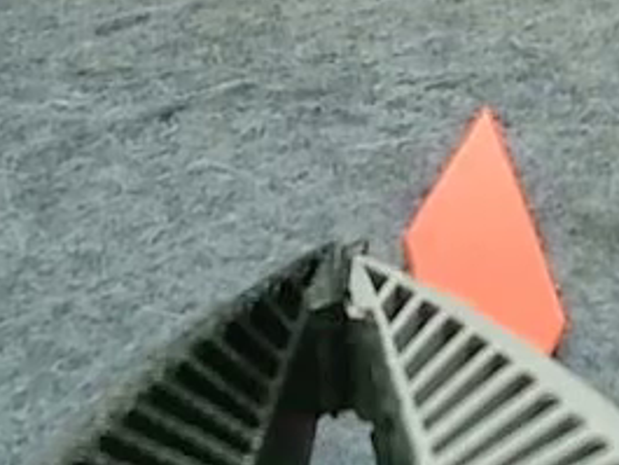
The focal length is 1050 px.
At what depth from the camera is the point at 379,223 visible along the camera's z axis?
0.215m

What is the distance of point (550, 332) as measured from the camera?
0.631 feet

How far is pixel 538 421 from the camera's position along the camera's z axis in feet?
0.318

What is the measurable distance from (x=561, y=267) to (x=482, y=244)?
0.019m

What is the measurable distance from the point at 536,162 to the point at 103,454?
0.138m

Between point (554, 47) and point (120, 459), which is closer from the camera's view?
point (120, 459)

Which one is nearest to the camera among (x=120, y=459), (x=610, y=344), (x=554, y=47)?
(x=120, y=459)

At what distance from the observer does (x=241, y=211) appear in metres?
0.219

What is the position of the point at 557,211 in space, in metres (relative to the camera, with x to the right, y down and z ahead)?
(0.050, -0.004, 0.211)

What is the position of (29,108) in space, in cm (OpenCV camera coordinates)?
(-6.1, -2.7, 23.4)

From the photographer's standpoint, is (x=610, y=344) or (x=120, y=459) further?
(x=610, y=344)

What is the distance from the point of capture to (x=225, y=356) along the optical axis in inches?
4.43

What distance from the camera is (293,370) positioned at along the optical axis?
11.4 cm

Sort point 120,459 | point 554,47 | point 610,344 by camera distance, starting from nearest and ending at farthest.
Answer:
point 120,459 → point 610,344 → point 554,47

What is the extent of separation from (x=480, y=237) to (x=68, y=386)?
83 millimetres

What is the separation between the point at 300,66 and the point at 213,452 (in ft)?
0.465

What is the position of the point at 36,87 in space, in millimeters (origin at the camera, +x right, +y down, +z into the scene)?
(-60, -32, 235)

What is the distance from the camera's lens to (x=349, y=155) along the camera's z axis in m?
0.221

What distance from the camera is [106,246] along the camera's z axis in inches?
8.66

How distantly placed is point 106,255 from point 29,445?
3.8 centimetres

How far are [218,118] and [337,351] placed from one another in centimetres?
11.2

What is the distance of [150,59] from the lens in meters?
0.235
